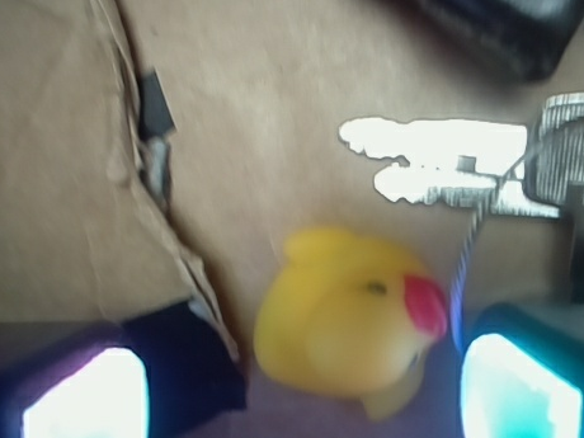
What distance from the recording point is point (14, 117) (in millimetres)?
104

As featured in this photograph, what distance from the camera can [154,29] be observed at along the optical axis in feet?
0.33

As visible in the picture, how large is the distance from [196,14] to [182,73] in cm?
1.5

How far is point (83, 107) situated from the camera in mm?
101

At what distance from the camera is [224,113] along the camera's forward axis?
0.327 ft

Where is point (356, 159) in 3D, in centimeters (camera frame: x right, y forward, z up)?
(1.5, 9.5, 1.4)

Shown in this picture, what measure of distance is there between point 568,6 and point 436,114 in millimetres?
32

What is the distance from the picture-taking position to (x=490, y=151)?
0.298 feet

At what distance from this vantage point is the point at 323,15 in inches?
3.70

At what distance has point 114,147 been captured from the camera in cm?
10.1

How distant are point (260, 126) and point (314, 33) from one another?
0.03m

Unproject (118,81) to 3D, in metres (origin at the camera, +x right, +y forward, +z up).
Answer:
(-0.043, 0.100, 0.034)

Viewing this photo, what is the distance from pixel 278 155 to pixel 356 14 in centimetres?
3.7

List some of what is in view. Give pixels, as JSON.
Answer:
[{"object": "yellow duck", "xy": [348, 320]}]

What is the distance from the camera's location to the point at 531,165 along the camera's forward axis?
8.9 cm
